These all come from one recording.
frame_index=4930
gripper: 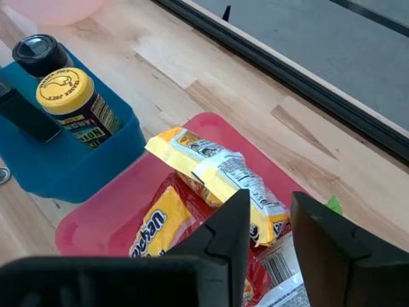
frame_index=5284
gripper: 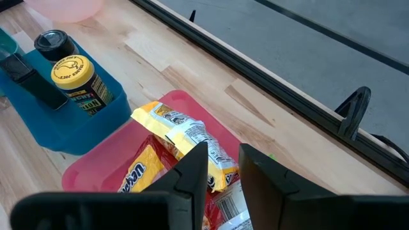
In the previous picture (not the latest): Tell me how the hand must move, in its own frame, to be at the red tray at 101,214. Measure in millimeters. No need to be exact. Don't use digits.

left: one hundred fifty-two millimetres, down: ninety-three millimetres, forward: one hundred thirty-seven millimetres

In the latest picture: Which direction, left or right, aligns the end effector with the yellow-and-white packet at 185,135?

left

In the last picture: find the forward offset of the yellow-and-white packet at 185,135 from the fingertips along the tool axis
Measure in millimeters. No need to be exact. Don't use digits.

eighty-five millimetres

